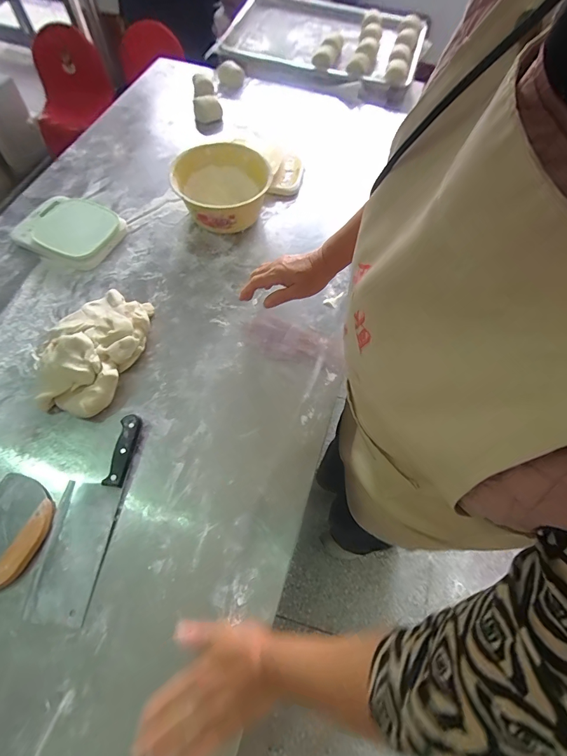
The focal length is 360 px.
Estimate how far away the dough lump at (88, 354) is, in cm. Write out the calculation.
Edge pixels: (120, 293), (46, 411)
Real size parallel to the image plane ≈ 23.5 cm
Size in the image = √((120 − 46)² + (411 − 293)²) = 139 px
Distance = focal length × real size ÷ size in the image = 360 × 23.5 ÷ 139 = 60.9 cm
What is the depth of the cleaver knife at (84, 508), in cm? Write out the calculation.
Edge pixels: (128, 415), (57, 625)
Real size parallel to the image plane ≈ 31.7 cm
Size in the image = √((128 − 57)² + (625 − 415)²) = 222 px
Distance = focal length × real size ÷ size in the image = 360 × 31.7 ÷ 222 = 51.4 cm
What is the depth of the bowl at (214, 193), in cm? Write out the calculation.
Edge pixels: (169, 180), (271, 180)
Real size parallel to the image plane ≈ 22.0 cm
Size in the image = 271 − 169 = 102 px
Distance = focal length × real size ÷ size in the image = 360 × 22.0 ÷ 102 = 77.6 cm
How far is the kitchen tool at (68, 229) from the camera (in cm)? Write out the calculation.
Edge pixels: (29, 214), (115, 247)
Real size parallel to the image plane ≈ 18.8 cm
Size in the image = √((115 − 29)² + (247 − 214)²) = 92 px
Distance = focal length × real size ÷ size in the image = 360 × 18.8 ÷ 92 = 73.6 cm
